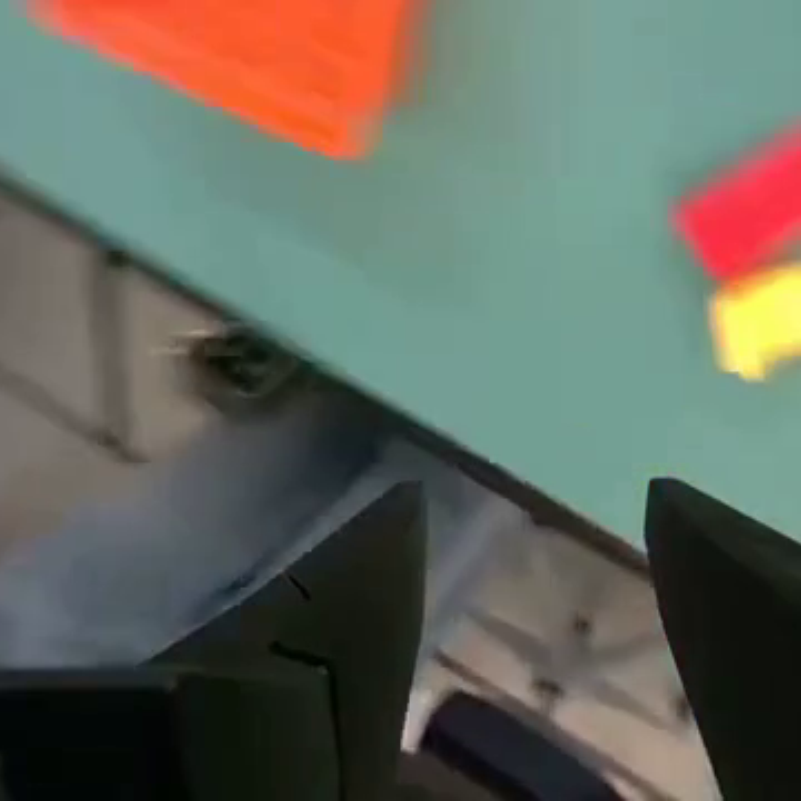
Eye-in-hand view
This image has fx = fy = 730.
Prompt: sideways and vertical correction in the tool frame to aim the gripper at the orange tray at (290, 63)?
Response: left by 9.1 cm, up by 8.1 cm

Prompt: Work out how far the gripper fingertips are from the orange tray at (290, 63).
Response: about 25.9 cm

